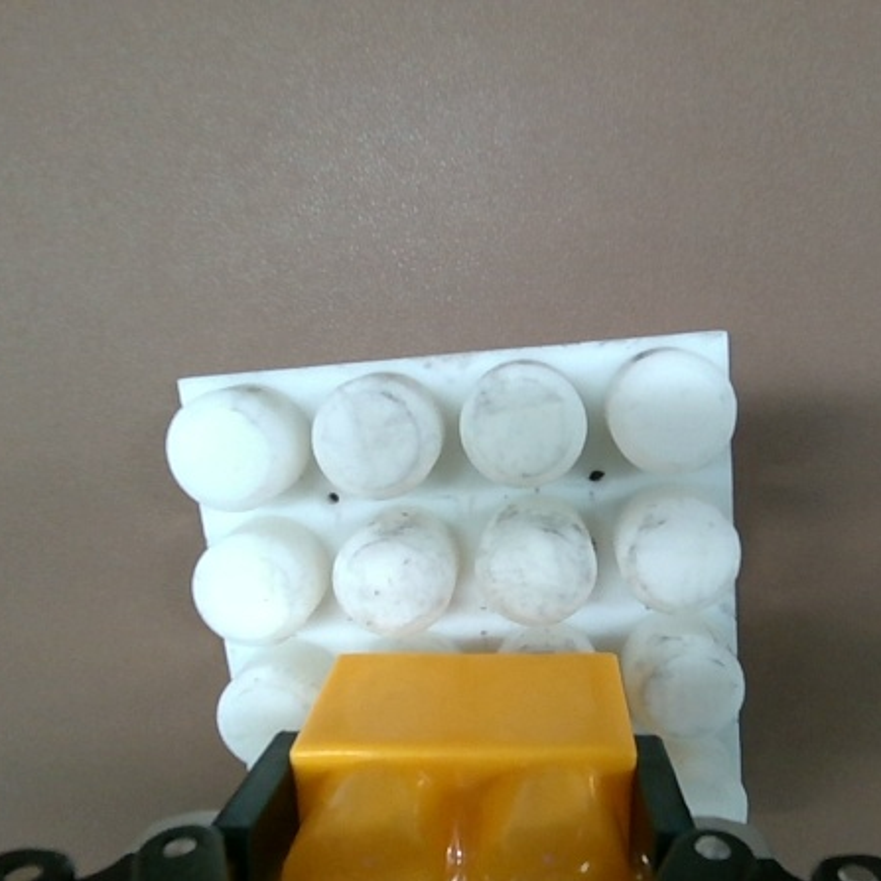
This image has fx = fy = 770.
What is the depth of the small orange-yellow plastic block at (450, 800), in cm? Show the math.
Actual size ≈ 5.9 cm
Edges: (300, 800), (629, 800)
Size in the image = 629 − 300 = 329 px
Depth = focal length × actual size / size in the image = 770 × 5.9 / 329 = 13.8 cm
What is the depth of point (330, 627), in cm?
18.6
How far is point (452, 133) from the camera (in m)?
0.17
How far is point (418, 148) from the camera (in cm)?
17.3
